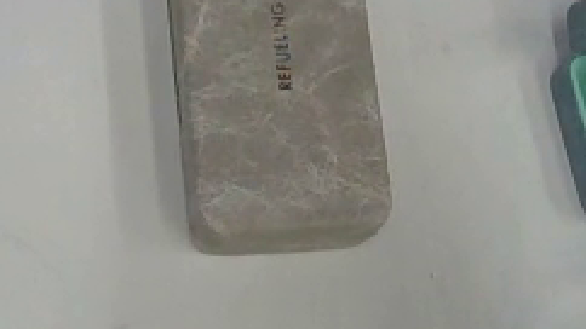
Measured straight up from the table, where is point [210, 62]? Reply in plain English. Its height is 3.3 cm.
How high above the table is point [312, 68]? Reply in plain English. It's 3.4 cm up.
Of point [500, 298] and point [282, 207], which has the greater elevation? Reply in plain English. It's point [282, 207].
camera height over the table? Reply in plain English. It's 32.5 cm up.
